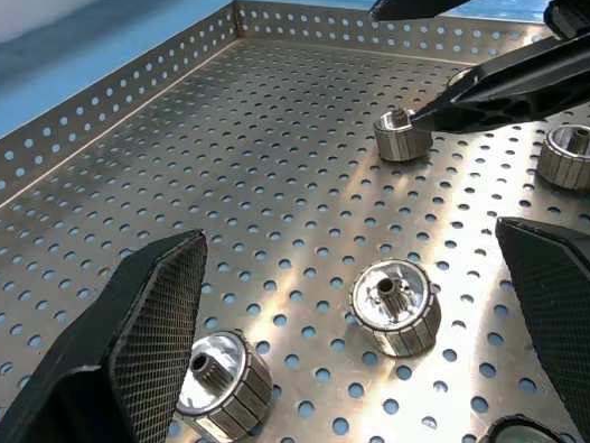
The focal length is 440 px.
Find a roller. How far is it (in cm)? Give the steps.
Position in the image: (397, 305)
Edges: (380, 261), (410, 356)
Span in pixels = sqrt((410 - 380)^2 + (356 - 261)^2) = 100 px
True span ≈ 4.1 cm
Distance from the camera = focal length * true span / span in pixels = 440 * 4.1 / 100 = 18.0 cm
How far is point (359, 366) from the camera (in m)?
0.179
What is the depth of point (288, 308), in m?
0.201
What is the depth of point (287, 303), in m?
0.204
